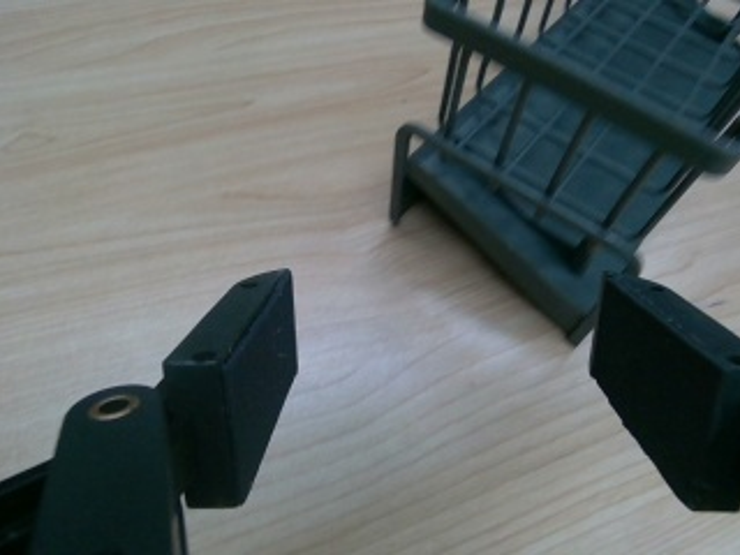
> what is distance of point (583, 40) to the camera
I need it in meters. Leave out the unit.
0.226
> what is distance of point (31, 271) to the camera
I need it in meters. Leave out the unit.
0.201
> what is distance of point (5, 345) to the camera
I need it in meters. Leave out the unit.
0.185
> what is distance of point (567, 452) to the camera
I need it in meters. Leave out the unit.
0.176
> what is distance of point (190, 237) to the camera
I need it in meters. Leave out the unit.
0.213
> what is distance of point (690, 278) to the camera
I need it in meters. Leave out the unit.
0.213
